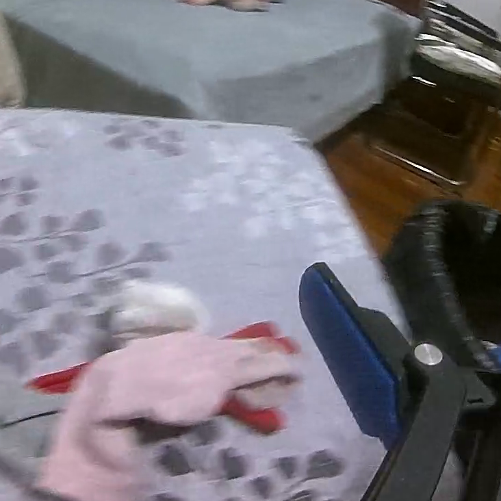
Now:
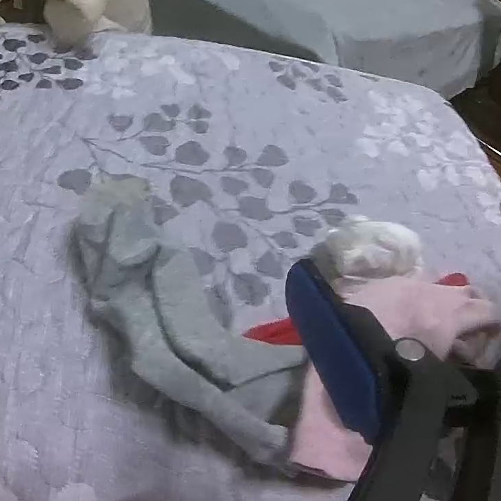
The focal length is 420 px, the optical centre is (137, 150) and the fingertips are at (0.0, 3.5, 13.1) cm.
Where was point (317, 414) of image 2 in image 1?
[68, 451]
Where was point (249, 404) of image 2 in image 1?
[18, 439]
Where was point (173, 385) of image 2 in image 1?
out of view
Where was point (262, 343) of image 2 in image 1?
[36, 391]
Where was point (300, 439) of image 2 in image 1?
[50, 471]
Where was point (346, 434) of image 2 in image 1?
[96, 469]
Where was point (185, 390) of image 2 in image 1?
out of view
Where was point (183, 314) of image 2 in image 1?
out of view
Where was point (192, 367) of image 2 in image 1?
out of view
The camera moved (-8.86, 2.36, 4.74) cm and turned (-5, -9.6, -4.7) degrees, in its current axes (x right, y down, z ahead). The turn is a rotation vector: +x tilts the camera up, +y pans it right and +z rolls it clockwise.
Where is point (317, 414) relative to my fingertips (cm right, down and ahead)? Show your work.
In image 1: (68, 451)
Lens distortion: too large to triangulate
Depth by eye ≈ 12.5 cm
Right of the camera ≈ 6.8 cm
Down from the camera ≈ 10.0 cm
From the fingertips = (right, down, depth) - fingertips = (6.8, 10.0, 12.5) - (0.0, 3.5, 13.1) = (6.8, 6.5, -0.6) cm
Between the fingers? no
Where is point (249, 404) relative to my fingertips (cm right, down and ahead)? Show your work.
In image 1: (18, 439)
Lens distortion: too large to triangulate
Depth by eye ≈ 14.2 cm
Right of the camera ≈ 4.5 cm
Down from the camera ≈ 10.2 cm
From the fingertips = (right, down, depth) - fingertips = (4.5, 10.2, 14.2) - (0.0, 3.5, 13.1) = (4.5, 6.7, 1.1) cm
Between the fingers? no
